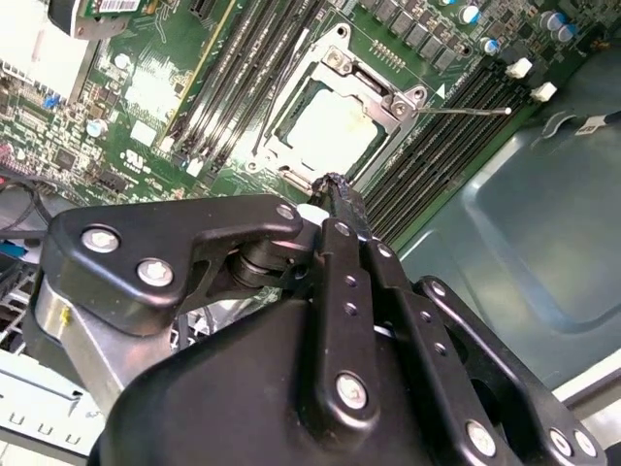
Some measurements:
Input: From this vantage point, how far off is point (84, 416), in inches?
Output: Approximately 10.0 inches.
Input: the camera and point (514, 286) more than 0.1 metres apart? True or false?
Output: True.
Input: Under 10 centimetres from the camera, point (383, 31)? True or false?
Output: False.
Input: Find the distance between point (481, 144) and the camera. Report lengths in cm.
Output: Approximately 23.6 centimetres.
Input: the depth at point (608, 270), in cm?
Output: Approximately 14.6 centimetres.
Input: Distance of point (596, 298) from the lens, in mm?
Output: Approximately 144 millimetres.
